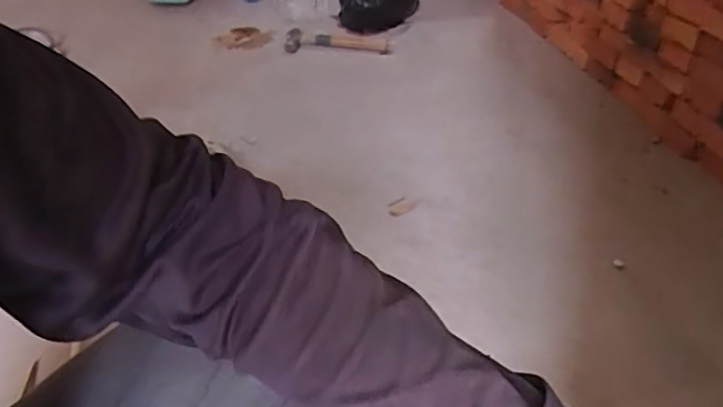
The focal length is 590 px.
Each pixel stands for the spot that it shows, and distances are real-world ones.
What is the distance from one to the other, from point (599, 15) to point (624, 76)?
16.4 centimetres

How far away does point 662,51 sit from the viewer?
1.271 metres

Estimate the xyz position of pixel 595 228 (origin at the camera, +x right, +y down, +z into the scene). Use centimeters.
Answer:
(41.4, 4.4, 106.0)

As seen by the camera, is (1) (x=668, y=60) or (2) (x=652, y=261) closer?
(2) (x=652, y=261)

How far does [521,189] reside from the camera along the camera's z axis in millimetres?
1142

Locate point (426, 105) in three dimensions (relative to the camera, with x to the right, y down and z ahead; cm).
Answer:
(14.7, -22.2, 133.8)

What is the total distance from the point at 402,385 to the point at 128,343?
0.564ft

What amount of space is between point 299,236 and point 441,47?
134.0cm

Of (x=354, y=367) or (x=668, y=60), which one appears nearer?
(x=354, y=367)

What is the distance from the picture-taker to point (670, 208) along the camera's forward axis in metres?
1.102

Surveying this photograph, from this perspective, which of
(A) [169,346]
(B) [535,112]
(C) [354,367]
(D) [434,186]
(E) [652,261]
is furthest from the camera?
(B) [535,112]

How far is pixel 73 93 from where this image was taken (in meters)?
0.242

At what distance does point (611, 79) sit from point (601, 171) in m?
0.323

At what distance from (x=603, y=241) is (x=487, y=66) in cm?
62.9

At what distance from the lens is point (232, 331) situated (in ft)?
0.959

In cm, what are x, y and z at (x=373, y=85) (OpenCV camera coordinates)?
(2.8, -27.9, 138.6)

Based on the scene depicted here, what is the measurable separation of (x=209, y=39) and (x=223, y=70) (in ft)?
0.433

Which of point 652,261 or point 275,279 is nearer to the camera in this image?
point 275,279

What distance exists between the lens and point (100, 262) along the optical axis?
0.255 meters

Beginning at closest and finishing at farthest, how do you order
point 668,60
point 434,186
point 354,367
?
point 354,367, point 434,186, point 668,60

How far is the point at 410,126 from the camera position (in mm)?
1274

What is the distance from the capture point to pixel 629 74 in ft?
4.495

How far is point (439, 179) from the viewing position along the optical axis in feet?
3.724
